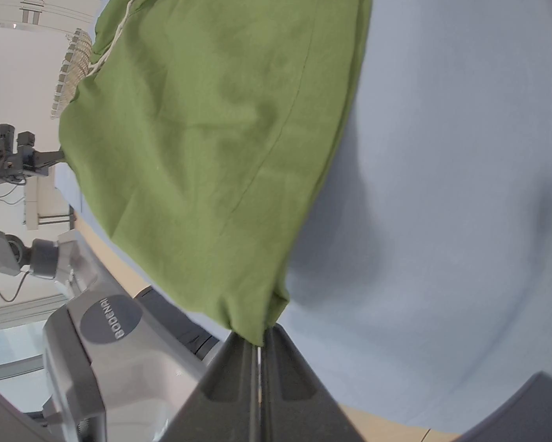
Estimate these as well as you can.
Give me the depth of point column 360, row 160.
[a] 6 inches [b] 3 inches [c] 2 inches [d] 12 inches
[b]
Give me the depth of point column 361, row 360.
[a] 4 inches [b] 7 inches
[a]
Give me the depth of point column 160, row 369.
[a] 6 inches [b] 3 inches [c] 2 inches [d] 11 inches
[a]
Give me the depth of point column 392, row 129.
[a] 3 inches [b] 7 inches [c] 4 inches
[a]
Give me the depth of point column 361, row 251. No need to be exact.
4 inches.
Give me the depth of point column 348, row 241. No need to be exact.
4 inches.
Tell me the distance between point column 160, row 369 and point column 392, row 129.
[a] 16 inches [b] 6 inches [c] 25 inches [d] 10 inches
[d]
